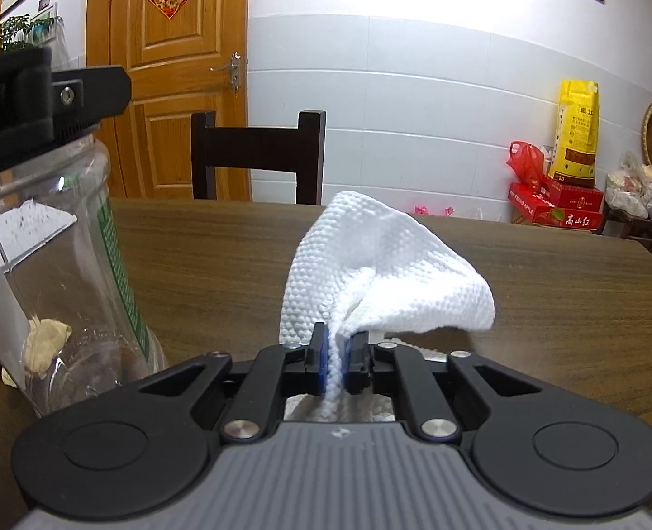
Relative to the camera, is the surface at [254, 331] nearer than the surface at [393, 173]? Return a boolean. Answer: True
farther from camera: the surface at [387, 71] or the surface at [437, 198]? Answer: The surface at [437, 198]
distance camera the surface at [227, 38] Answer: 1.25 m
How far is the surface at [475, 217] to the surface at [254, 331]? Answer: 1.73 m
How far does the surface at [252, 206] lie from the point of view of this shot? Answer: 0.37 m
